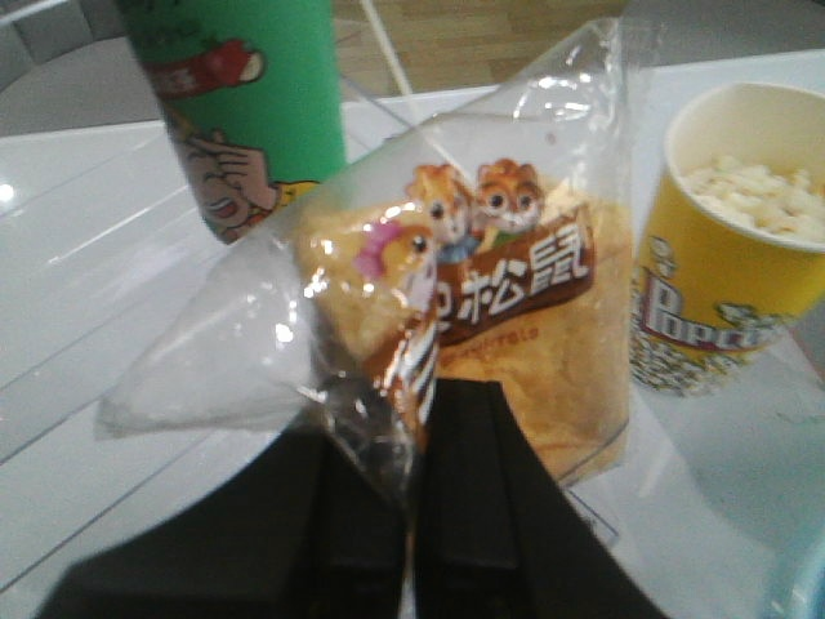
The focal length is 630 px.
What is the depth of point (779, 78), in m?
0.628
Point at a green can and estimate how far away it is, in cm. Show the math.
Location: (246, 103)
Edge pixels: (166, 122), (339, 104)
Apparent size = √((339 − 166)² + (122 − 104)²) = 174 px
True size ≈ 6.0 cm
Depth = focal length × true size / apparent size = 630 × 6.0 / 174 = 21.7 cm
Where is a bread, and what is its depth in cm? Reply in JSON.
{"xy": [516, 323], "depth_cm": 12.2}
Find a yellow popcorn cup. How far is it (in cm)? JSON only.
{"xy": [727, 246], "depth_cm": 29.8}
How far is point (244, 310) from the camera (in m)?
0.117
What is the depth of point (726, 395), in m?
0.431
